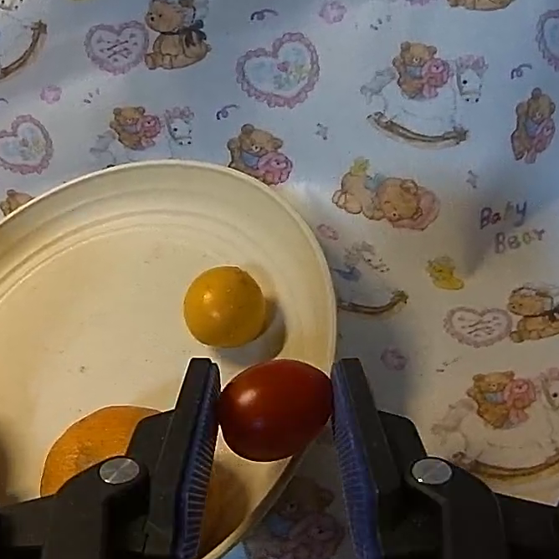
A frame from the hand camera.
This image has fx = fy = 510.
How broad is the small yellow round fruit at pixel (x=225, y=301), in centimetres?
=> about 3 centimetres
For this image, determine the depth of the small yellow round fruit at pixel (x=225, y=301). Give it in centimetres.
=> about 17 centimetres
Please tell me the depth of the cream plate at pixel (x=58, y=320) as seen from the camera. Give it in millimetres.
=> about 206 millimetres
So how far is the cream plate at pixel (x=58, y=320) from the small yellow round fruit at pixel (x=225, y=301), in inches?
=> about 3 inches
